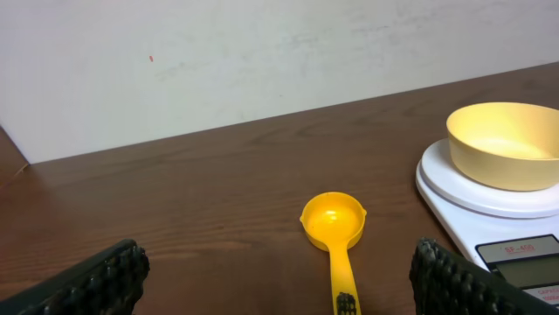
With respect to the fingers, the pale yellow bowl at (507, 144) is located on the right.
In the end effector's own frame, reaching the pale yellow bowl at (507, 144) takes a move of 25.9cm right, 5.6cm down and 22.6cm forward.
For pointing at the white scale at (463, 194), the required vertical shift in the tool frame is down.
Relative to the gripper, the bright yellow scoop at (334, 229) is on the right.
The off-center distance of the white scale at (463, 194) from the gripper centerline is 18.2cm right.
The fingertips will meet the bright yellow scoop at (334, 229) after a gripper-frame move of 5.8cm right, 13.6cm down and 17.5cm forward.
